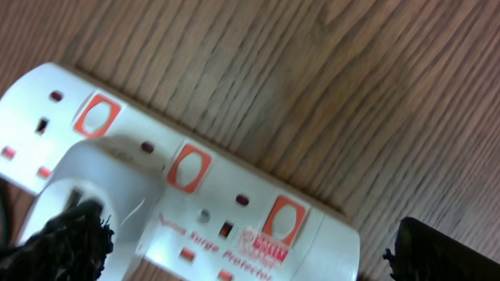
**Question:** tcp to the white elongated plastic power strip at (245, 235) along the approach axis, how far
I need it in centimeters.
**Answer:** Around 4 centimeters forward.

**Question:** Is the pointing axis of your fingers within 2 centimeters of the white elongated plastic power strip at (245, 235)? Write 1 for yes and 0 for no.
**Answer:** 0

